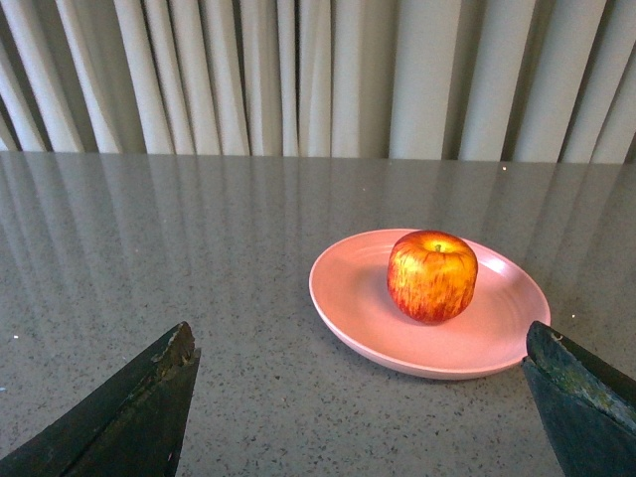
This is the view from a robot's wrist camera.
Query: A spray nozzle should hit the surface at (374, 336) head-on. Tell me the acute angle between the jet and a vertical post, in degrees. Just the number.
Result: 2
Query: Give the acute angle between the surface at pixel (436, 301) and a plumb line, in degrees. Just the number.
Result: 2
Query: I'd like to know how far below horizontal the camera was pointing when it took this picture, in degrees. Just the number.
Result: 28
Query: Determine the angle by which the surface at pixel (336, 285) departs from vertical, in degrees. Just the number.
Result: 58
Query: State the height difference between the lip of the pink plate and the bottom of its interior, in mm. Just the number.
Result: 24
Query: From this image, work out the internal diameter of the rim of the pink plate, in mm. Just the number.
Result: 185
